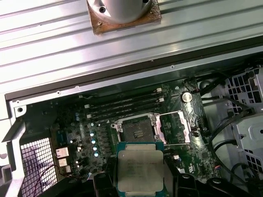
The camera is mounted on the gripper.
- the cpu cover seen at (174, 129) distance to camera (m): 0.332
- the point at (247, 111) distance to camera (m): 0.268
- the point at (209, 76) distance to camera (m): 0.353
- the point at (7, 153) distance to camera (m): 0.204
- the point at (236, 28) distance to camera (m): 0.356
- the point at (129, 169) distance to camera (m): 0.151
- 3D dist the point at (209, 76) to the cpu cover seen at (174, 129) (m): 0.138
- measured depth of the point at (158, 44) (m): 0.362
